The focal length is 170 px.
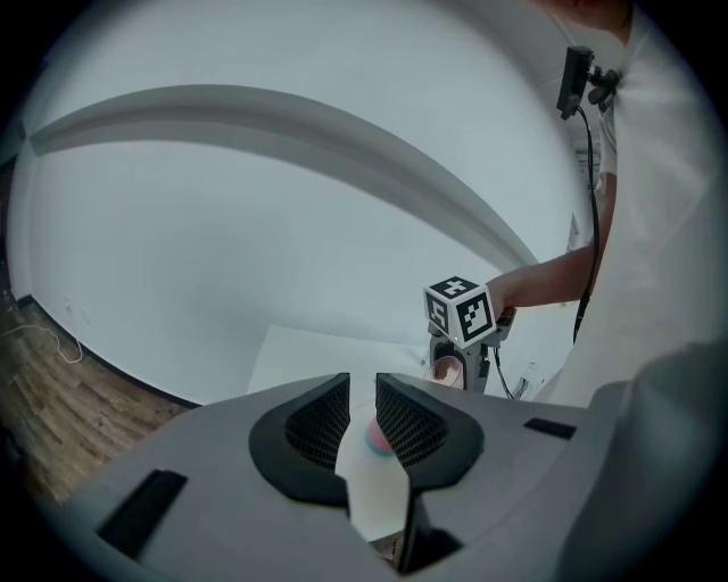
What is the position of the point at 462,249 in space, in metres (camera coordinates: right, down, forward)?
(0.490, -0.214, 0.791)

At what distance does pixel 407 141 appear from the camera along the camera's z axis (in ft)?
1.449

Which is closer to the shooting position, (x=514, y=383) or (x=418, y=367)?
(x=418, y=367)

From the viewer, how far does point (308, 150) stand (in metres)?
0.489

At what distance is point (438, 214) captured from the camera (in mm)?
698

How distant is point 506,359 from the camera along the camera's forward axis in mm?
1345

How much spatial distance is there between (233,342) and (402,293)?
760mm

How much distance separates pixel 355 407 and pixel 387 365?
0.816 feet

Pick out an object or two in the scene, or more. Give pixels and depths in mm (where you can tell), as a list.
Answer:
- container (379, 440): 271 mm
- held cup (449, 367)

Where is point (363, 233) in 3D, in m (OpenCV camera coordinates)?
(-0.008, -0.222, 0.634)

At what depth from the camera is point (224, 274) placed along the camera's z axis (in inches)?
20.85

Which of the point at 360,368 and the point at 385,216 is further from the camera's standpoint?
the point at 385,216

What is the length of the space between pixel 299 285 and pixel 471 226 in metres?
0.862

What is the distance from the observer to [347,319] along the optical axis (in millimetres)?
721

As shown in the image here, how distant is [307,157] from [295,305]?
21.55 inches

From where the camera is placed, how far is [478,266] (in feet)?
2.814

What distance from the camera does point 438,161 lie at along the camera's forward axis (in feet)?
1.593

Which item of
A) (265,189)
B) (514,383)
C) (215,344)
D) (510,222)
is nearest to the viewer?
(265,189)
